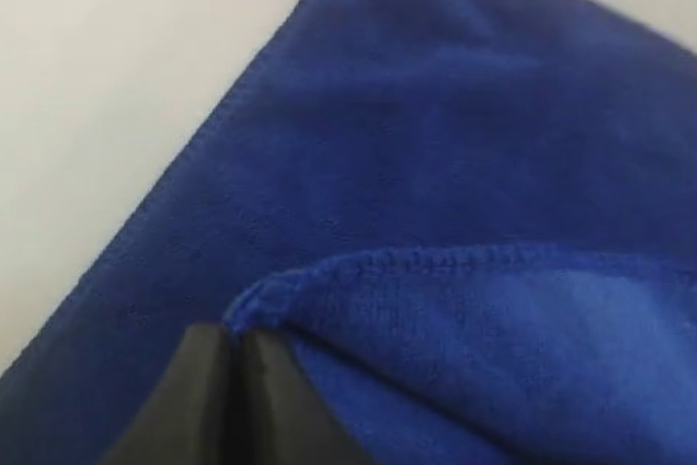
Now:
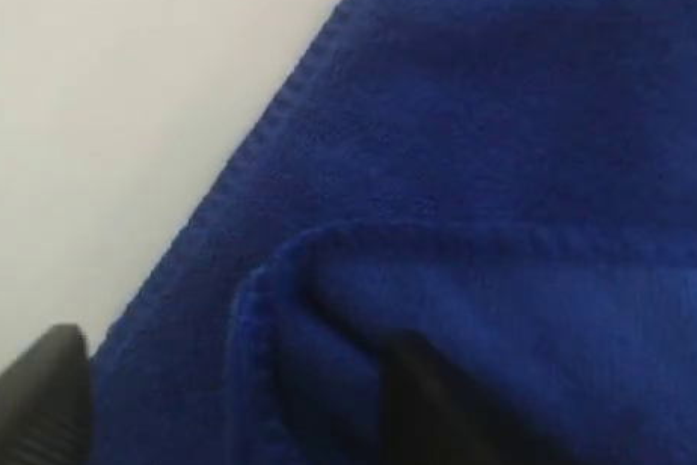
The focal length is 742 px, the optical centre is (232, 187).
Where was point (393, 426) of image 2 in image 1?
on the gripper
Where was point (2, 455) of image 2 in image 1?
on the gripper
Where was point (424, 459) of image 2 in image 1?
on the gripper
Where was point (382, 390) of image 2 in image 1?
on the gripper
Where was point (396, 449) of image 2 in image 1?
on the gripper
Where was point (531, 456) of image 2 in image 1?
on the gripper
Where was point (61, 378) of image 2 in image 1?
on the gripper
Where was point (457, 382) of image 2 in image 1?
on the gripper
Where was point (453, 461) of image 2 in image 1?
on the gripper
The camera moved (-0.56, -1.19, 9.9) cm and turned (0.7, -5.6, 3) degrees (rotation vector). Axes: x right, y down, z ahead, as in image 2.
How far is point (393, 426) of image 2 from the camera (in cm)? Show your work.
Same point in image 1: it moves with the camera, so can't triangulate
Depth by eye ≈ 10.8 cm
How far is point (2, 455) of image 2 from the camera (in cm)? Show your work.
Same point in image 1: it moves with the camera, so can't triangulate
Depth by eye ≈ 7.9 cm
